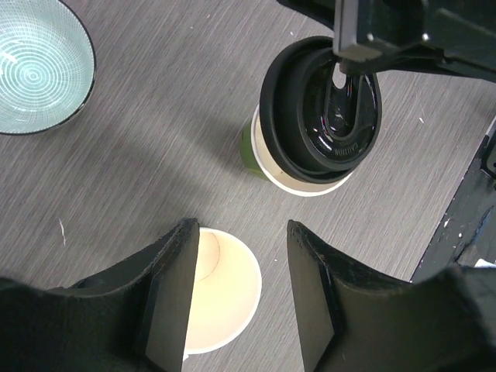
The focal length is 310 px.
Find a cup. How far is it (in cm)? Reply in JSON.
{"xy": [228, 275], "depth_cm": 26.3}
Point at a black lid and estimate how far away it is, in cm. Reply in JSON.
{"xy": [319, 125], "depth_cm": 17.1}
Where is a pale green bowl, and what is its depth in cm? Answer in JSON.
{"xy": [47, 50], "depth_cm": 26.0}
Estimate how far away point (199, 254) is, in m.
0.31
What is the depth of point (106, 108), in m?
0.29
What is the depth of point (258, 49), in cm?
32.3
